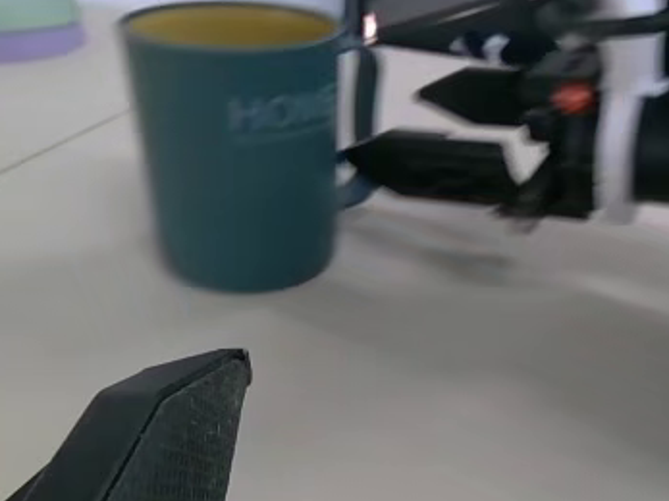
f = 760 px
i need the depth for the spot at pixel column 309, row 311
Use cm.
Its depth is about 30.3 centimetres.
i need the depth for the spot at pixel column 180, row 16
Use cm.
Its depth is about 32.5 centimetres.
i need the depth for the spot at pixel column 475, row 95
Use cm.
Its depth is about 34.3 centimetres.
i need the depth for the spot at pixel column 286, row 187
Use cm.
Its depth is about 29.5 centimetres.
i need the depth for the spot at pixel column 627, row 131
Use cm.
Its depth is about 27.3 centimetres.
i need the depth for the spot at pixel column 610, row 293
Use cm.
Its depth is about 31.3 centimetres.
